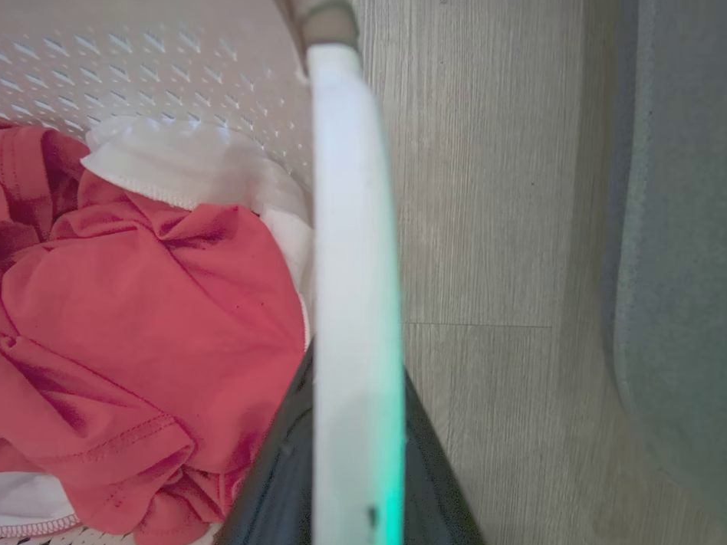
red clothing position in the image	x=110, y=326
pixel x=552, y=383 range from camera	13 in
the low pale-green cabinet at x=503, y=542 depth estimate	Not found
